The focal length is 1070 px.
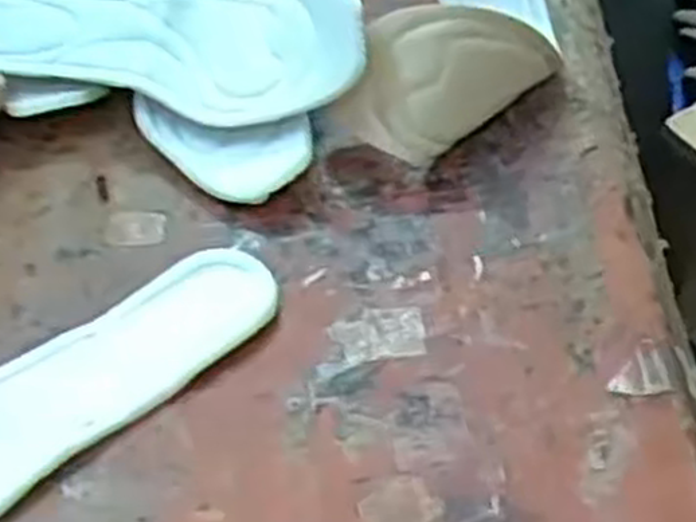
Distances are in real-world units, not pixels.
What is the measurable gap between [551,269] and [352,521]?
0.144 m

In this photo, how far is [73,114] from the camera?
21.67 inches

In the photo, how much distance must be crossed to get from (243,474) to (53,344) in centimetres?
10.0

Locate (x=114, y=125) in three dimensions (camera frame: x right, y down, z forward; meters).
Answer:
(-0.116, -0.067, 0.545)

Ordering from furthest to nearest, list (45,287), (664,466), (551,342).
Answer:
1. (45,287)
2. (551,342)
3. (664,466)

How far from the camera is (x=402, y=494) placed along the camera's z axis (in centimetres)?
39.1

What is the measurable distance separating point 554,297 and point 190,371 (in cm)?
15.4

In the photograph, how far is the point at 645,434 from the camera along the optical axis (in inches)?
15.51

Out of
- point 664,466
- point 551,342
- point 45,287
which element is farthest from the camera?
point 45,287

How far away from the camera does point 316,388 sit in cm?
42.6

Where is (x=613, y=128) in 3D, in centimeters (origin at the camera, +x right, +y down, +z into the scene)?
(12.9, -6.5, 51.8)

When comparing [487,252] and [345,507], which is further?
[487,252]

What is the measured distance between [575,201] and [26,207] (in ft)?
0.855

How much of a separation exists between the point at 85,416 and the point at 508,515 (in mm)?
167

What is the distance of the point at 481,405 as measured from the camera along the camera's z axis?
1.357ft

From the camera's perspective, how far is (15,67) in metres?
0.555

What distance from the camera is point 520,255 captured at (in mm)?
464

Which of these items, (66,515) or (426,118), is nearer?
(66,515)

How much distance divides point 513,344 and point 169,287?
0.480 feet

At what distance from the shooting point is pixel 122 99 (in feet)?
1.781

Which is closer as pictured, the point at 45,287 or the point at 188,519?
the point at 188,519

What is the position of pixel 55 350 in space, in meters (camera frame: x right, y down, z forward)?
(-0.118, 0.037, 0.438)

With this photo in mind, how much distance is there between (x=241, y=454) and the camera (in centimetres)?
40.9
